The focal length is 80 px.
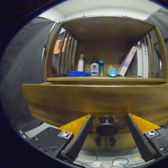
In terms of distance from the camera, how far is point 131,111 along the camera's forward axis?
0.380 ft

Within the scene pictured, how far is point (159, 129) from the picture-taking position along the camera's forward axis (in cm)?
3.5

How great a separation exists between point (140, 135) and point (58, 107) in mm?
164

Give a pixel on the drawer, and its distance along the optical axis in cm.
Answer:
(107,100), 12.5 cm

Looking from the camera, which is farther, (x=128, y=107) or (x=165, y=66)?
(x=165, y=66)

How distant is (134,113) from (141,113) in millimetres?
18

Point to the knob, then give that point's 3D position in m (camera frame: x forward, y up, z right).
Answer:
(107, 126), at (0.096, -0.076, 0.030)

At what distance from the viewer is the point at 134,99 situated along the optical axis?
111 millimetres

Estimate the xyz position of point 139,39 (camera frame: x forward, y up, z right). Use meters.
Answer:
(0.366, 0.417, 0.384)

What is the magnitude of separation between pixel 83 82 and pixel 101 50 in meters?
0.412

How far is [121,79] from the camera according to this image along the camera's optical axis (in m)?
0.228

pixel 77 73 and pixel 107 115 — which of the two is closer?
pixel 107 115

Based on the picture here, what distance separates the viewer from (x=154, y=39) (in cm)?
50.1

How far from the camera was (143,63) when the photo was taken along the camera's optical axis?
1.054ft

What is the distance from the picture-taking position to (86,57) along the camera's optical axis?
0.587m

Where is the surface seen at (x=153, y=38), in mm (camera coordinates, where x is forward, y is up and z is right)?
(520, 806, 896)

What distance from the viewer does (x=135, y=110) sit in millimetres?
113

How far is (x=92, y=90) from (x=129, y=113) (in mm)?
90
